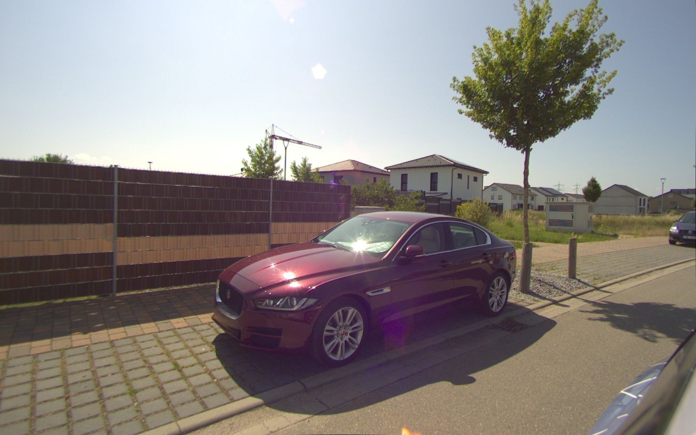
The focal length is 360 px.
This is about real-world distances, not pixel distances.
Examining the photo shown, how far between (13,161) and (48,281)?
157 centimetres

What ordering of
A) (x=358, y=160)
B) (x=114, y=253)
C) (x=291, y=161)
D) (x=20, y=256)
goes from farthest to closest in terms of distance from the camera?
(x=358, y=160)
(x=291, y=161)
(x=114, y=253)
(x=20, y=256)

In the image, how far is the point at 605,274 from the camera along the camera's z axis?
828 centimetres

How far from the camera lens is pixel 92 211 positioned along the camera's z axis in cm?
512

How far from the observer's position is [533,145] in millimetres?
7390

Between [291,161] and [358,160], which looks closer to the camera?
[291,161]

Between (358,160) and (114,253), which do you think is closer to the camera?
(114,253)

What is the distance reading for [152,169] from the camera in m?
5.62

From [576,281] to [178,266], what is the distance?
24.9 feet

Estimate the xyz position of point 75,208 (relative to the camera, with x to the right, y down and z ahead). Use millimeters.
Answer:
(-3734, -65, 5009)

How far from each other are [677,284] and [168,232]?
32.7 ft

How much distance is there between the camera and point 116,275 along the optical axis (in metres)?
5.33

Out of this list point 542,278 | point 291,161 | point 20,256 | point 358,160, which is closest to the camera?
point 20,256

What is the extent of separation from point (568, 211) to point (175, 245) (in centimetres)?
2047

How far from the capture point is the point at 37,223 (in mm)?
4754

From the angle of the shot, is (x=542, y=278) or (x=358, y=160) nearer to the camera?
(x=542, y=278)

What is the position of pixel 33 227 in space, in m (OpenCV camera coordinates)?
(-4.10, 0.17, 4.76)

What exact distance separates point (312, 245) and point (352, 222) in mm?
1179

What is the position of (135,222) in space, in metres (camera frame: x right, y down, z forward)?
(-3.16, 0.14, 5.47)

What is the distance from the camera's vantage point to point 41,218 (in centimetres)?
478

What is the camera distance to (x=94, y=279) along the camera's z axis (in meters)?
5.17

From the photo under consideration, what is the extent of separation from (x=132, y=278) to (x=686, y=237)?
20210 mm

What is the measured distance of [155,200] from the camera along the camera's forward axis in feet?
18.5
